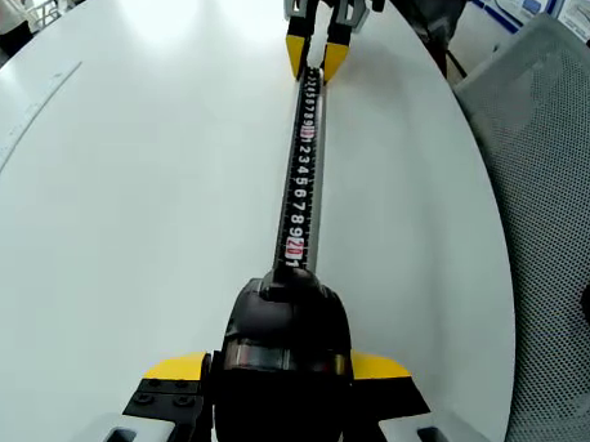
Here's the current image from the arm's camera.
Please tell me the depth of the case located at x=281, y=367 as seen from the camera.
=> 0.068 metres from the camera.
depth from camera for the point at x=84, y=388
=> I'd estimate 0.118 metres.
Camera-wise, the point at x=120, y=320 or the point at x=184, y=135, which is closer?
=> Pretty sure it's the point at x=120, y=320.
the point at x=452, y=236 further than 0.1 metres from cam
(Y/N)
=> Y
